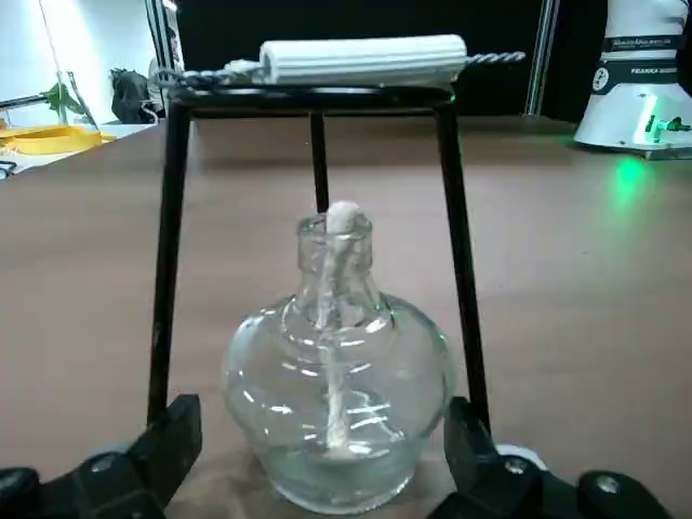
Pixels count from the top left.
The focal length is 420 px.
The gripper should point straight at the clay triangle at pixel <363, 60>. How far must it move in each in-plane direction? In centimeters, please. Round it.
right by 1 and up by 11
